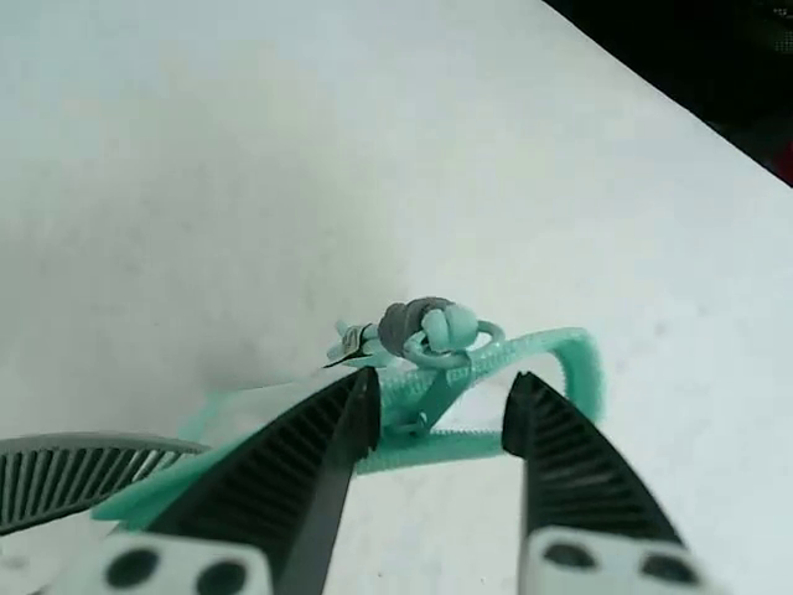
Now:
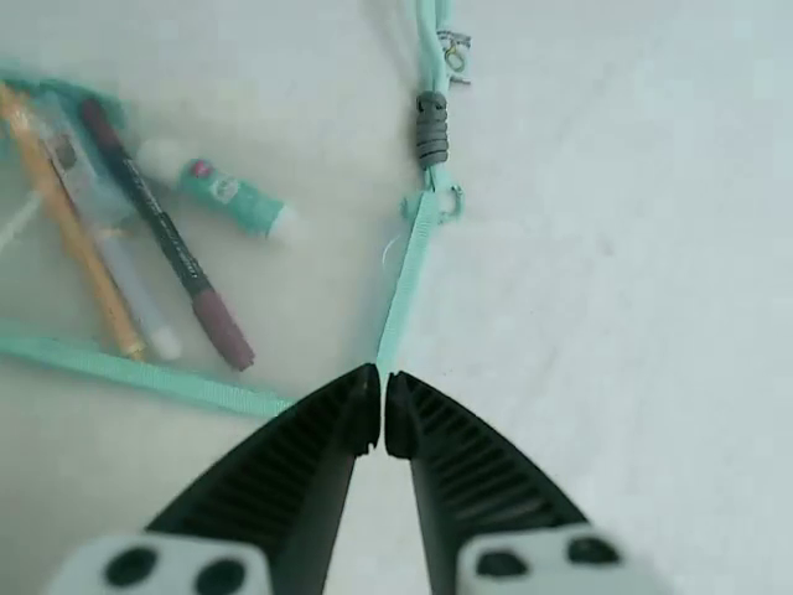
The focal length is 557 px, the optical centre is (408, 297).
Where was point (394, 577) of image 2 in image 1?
out of view
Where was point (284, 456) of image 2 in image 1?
on the gripper
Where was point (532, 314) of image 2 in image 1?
hidden
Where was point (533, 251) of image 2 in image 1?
hidden
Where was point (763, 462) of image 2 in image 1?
out of view
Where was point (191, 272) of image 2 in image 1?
hidden
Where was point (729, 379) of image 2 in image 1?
out of view
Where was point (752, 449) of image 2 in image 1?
out of view
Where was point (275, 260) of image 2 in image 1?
hidden
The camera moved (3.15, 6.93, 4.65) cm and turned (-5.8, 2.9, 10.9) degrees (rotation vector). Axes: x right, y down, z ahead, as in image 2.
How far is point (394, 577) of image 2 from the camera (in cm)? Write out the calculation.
Match in image 1: out of view, so can't triangulate
Depth by eye ≈ 26.1 cm
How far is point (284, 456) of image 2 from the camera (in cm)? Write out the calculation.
Match in image 1: it moves with the camera, so can't triangulate
Depth by eye ≈ 9.9 cm
